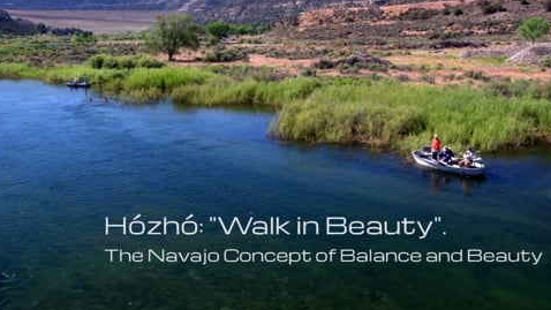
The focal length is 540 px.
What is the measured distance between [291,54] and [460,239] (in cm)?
4640

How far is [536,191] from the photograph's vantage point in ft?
63.4

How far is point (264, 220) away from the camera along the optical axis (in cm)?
1632

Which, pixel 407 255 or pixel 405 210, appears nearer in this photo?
pixel 407 255

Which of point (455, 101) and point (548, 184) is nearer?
point (548, 184)

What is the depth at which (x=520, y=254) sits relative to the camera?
1470cm

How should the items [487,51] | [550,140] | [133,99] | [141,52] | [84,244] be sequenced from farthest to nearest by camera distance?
[141,52], [487,51], [133,99], [550,140], [84,244]

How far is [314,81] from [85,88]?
18.9 meters

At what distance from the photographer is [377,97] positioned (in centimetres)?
2919

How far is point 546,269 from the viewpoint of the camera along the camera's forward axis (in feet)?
46.0

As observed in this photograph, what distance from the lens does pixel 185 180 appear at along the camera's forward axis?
19.7 m

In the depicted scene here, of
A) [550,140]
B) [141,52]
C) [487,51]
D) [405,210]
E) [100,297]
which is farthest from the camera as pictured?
[141,52]

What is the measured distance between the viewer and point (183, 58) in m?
60.7

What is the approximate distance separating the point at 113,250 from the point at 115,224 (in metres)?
1.74

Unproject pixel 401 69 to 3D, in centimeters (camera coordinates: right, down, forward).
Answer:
(1034, -703, 4488)

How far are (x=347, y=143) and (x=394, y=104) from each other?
407cm

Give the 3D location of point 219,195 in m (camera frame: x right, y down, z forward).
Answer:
(-1.90, 1.37, 18.31)

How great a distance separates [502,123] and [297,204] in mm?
11838

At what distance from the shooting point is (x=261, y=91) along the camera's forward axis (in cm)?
3501

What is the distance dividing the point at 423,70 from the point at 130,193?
3162 centimetres

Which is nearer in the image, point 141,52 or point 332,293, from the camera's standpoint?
point 332,293

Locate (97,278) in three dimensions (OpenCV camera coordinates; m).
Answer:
(-4.26, 2.95, 12.79)

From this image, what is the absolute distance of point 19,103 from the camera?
1385 inches
